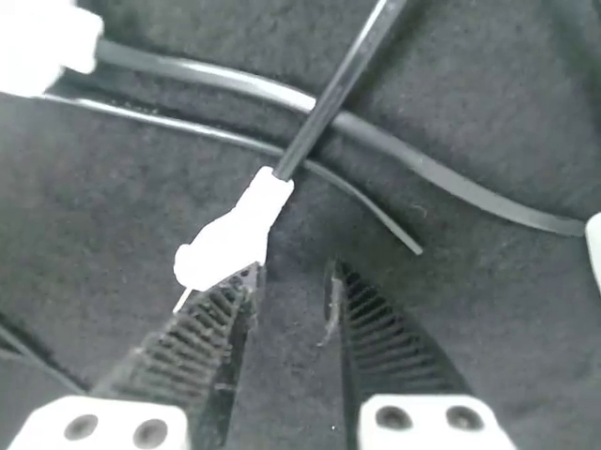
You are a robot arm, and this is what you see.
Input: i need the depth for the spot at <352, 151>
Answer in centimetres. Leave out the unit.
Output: 10.9
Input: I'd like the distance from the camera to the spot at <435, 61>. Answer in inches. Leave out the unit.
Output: 3.8
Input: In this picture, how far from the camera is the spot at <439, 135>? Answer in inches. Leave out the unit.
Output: 4.2
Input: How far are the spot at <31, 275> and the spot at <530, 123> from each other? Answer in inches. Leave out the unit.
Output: 5.9
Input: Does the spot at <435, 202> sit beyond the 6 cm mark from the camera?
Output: yes
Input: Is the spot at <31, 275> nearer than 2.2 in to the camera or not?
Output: no
